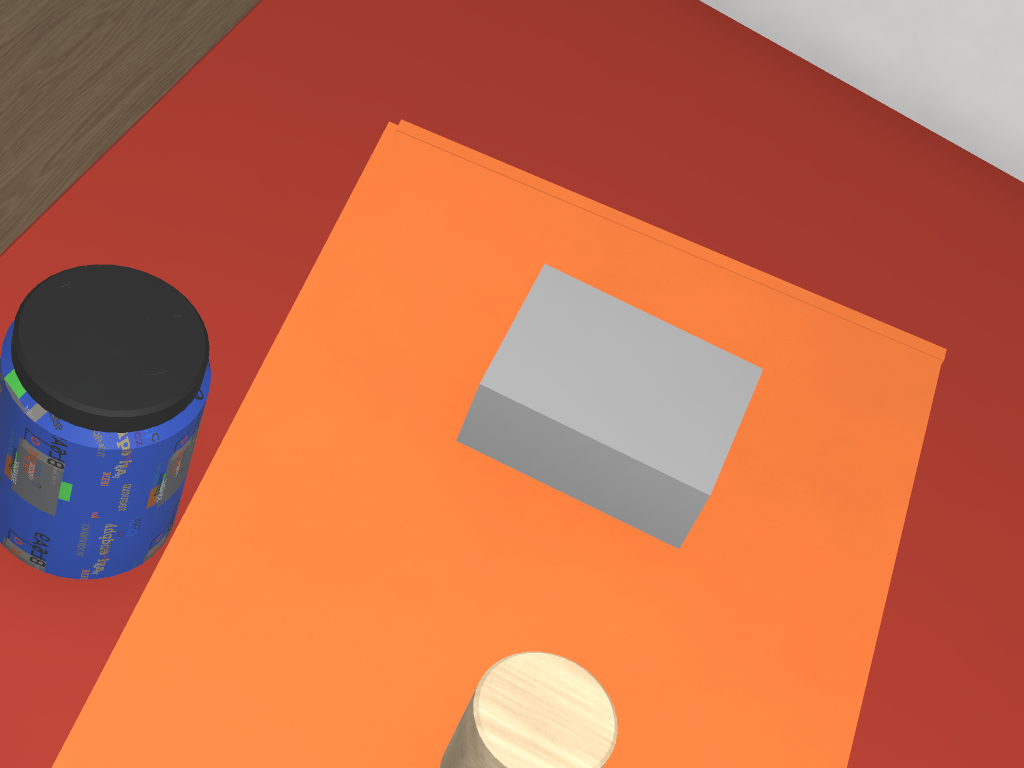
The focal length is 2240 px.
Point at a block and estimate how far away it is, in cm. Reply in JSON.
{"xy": [610, 406], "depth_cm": 68.2}
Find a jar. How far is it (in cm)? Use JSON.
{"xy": [98, 419], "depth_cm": 92.8}
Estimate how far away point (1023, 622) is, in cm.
115.3
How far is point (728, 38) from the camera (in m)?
1.376
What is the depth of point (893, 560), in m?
0.714
